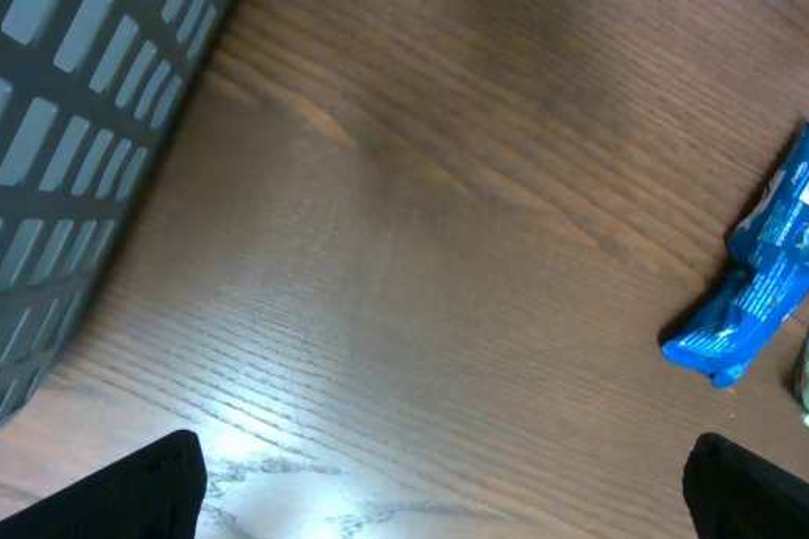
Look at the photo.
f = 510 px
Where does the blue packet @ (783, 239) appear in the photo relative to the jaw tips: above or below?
Above.
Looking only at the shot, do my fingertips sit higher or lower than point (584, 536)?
Higher.
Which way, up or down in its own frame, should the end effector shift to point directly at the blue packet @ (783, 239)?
Down.
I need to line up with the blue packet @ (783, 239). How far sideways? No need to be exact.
204 mm to the right.
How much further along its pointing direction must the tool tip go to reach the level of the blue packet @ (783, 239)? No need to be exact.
209 mm.
